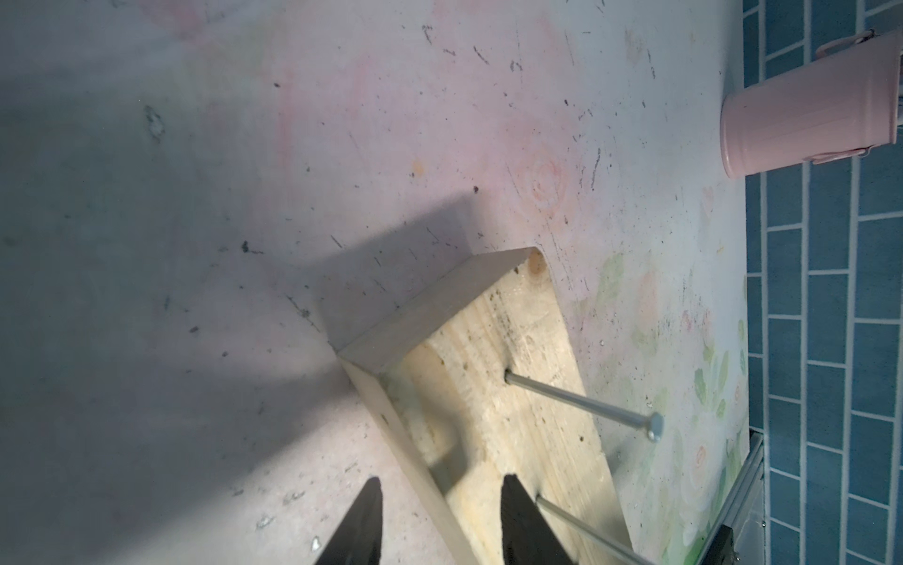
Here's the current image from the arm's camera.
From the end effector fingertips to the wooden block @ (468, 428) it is 17 mm.
